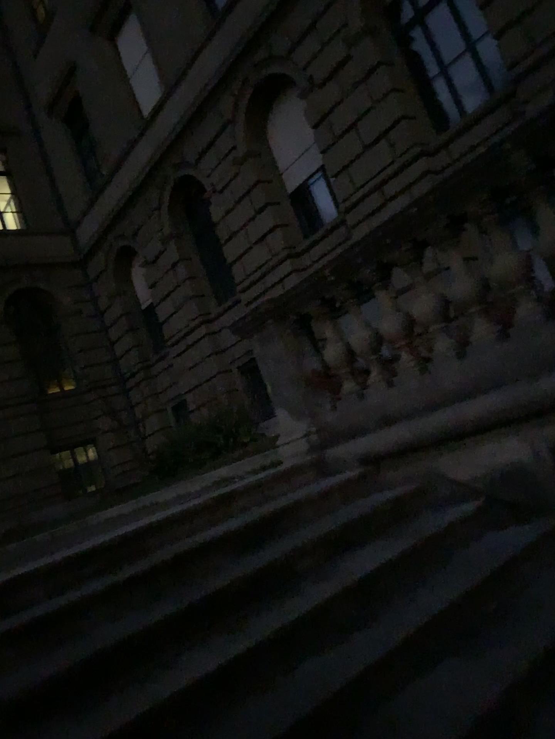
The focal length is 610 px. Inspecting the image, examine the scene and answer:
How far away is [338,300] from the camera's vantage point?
12.6ft

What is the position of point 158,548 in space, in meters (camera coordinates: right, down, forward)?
(-0.54, 0.86, 2.81)

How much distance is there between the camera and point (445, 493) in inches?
124

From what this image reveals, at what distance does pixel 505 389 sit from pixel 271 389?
1758mm

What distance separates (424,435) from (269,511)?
2.92 ft

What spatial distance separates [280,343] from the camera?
13.8 ft

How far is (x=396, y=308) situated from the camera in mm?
3535

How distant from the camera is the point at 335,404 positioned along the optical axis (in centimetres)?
395

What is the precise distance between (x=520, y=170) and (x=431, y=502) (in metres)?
1.64

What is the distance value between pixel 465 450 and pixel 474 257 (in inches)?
38.8

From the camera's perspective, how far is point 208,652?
200 centimetres

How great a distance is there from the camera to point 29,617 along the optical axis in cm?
227

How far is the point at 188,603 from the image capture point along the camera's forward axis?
7.64ft

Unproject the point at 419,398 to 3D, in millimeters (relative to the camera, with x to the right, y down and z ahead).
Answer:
(804, 207, 3443)

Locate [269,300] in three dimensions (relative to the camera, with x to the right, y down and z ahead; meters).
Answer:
(-0.05, -0.41, 4.10)

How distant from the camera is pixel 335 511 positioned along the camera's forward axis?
3084 millimetres
